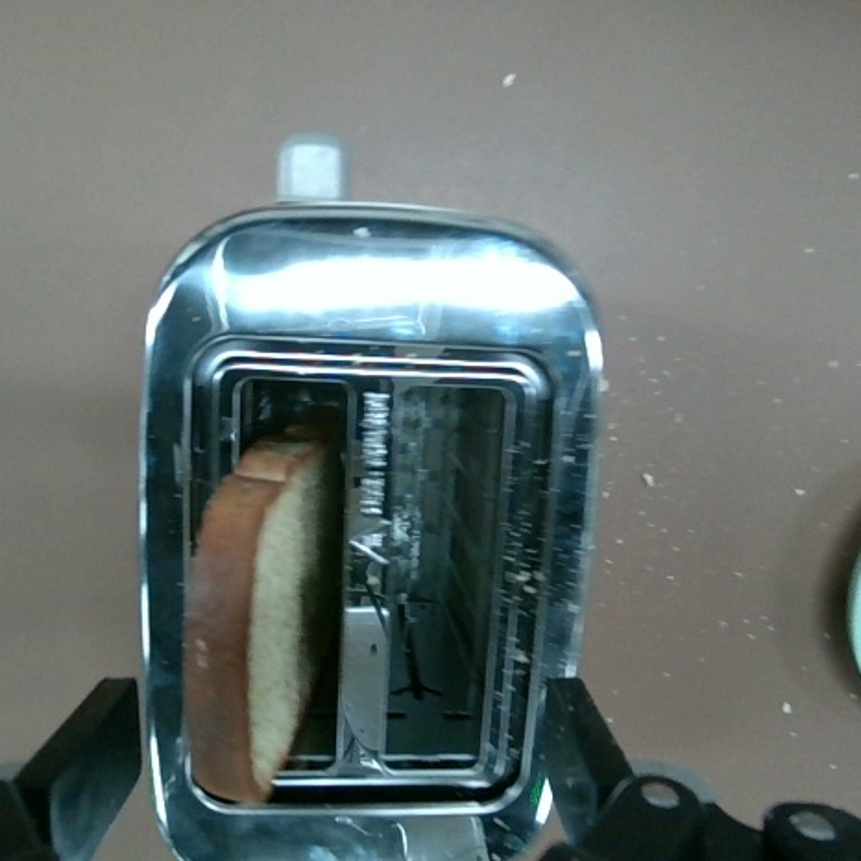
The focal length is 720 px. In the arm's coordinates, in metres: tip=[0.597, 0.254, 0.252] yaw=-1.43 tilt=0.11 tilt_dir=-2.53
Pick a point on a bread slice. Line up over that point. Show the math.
Bread slice: at (265, 623)
Where the gripper would land: (345, 569)
Gap right in the picture ≈ -0.022 m
Gap up in the picture ≈ -0.002 m
Picture right, in the arm's axes = (cos(yaw), sin(yaw)) = (cos(-1.43), sin(-1.43)) = (0.140, -0.990)
Picture up, in the arm's axes = (-sin(yaw), cos(yaw)) = (0.990, 0.140)
Move = gap right · picture right + gap up · picture up = -0.022 · (0.140, -0.990) + (-0.002) · (0.990, 0.140) = (-0.005, 0.021) m
New position = tip + move = (0.597, 0.254) + (-0.005, 0.021) = (0.592, 0.275) m
Length of the move = √((-0.005)² + 0.021²) = 0.022 m
Lined up before moving (within 0.02 m)? 0.022 ≥ 0.02, so no
